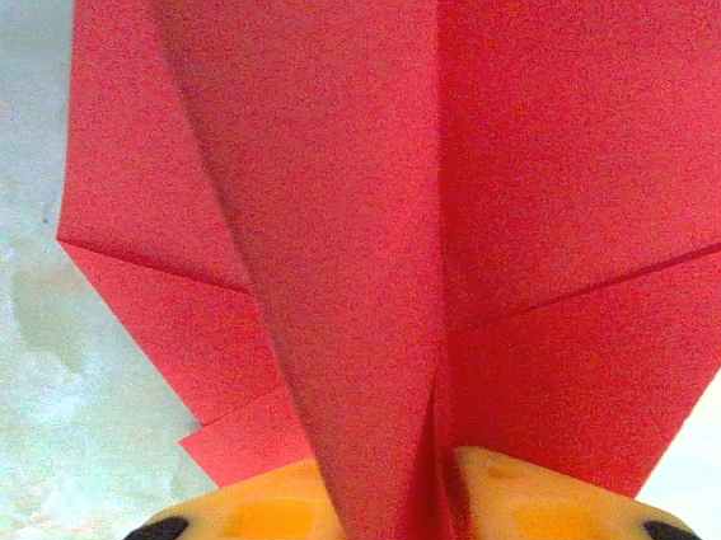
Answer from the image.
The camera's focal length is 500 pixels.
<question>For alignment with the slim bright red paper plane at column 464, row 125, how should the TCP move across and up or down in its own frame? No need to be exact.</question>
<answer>right: 0.01 meters, up: 0.06 meters</answer>
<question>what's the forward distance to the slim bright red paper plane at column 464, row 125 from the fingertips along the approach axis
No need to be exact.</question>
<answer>around 0.01 meters</answer>
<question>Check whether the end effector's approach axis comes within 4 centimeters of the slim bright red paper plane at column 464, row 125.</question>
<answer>no</answer>
